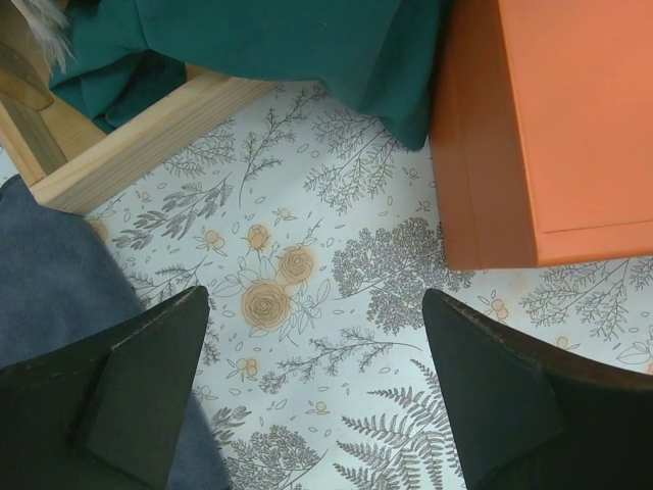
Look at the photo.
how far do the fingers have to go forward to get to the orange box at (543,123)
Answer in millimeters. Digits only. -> 78
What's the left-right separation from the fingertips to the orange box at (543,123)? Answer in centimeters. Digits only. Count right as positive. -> 10.3
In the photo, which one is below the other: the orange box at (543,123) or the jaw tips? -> the jaw tips
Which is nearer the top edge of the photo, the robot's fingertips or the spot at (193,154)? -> the spot at (193,154)
